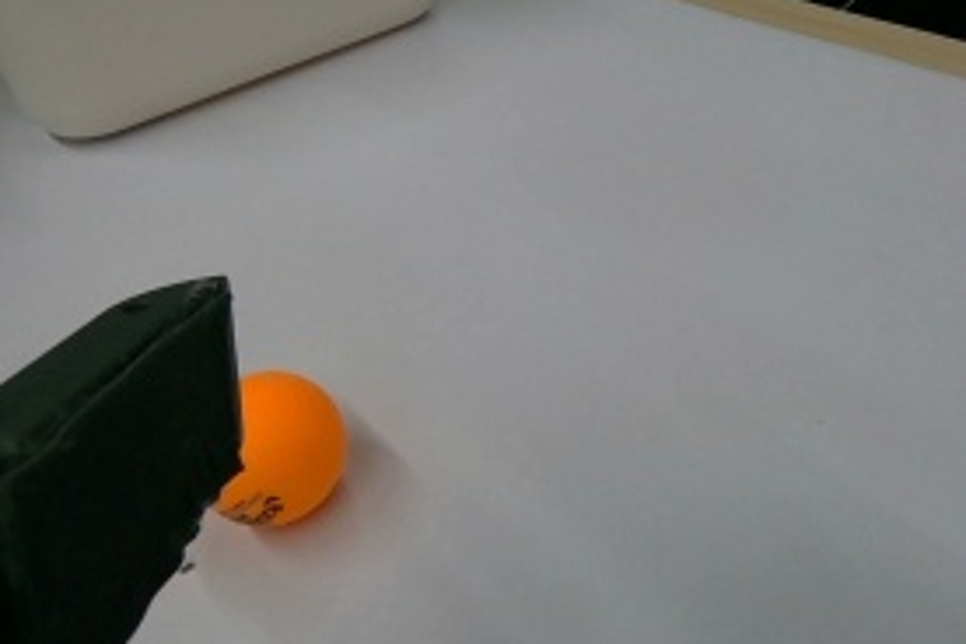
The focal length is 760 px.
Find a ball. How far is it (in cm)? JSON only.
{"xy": [285, 446], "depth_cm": 18.9}
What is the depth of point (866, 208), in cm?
29.4
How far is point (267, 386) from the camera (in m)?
0.196
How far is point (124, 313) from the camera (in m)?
0.081
